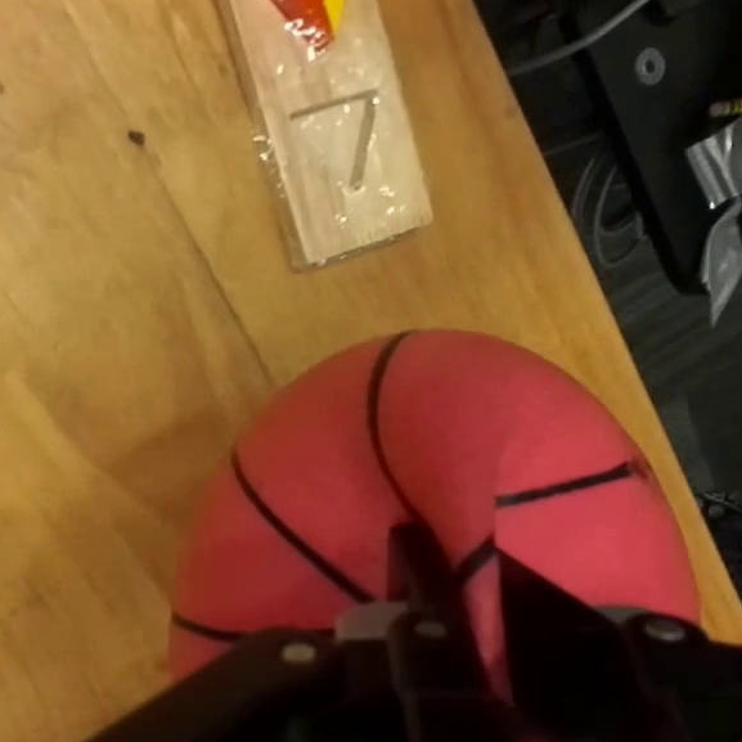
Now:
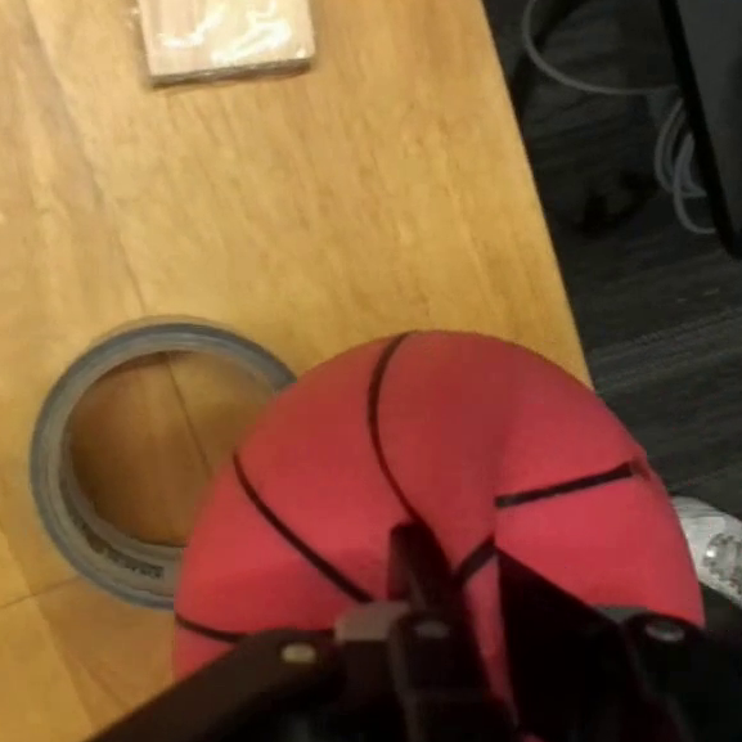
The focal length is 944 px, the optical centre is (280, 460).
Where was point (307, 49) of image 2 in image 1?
[428, 215]
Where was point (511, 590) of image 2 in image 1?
on the gripper
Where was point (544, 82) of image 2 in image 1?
hidden
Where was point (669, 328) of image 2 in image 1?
hidden
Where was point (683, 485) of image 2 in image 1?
hidden
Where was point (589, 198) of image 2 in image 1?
hidden
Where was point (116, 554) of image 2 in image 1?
hidden
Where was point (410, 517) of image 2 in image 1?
moved
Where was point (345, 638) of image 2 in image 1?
on the gripper
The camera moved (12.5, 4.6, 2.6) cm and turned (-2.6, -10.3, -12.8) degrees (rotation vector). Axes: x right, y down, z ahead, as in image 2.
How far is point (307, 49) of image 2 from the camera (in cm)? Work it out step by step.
Same point in image 1: (428, 215)
Lens distortion: small
Corrected for the turn = (428, 215) rotated by (2.6, 10.3, 12.8) degrees = (671, 216)
Disparity in x = 671 − 307 = 364 px
Pixels from centre = 671 − 280 = 391 px
Depth = (focal length × move right − pixels from centre × move ahead) ÷ disparity = (944 × 12.5 − 391 × 2.6) ÷ 364 = (11800 − 1016.6) ÷ 364 = 10783.4 ÷ 364 = 29.6 cm
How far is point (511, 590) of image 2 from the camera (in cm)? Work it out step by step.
Same point in image 1: it moves with the camera, so can't triangulate
Estimated depth ≈ 14.5 cm
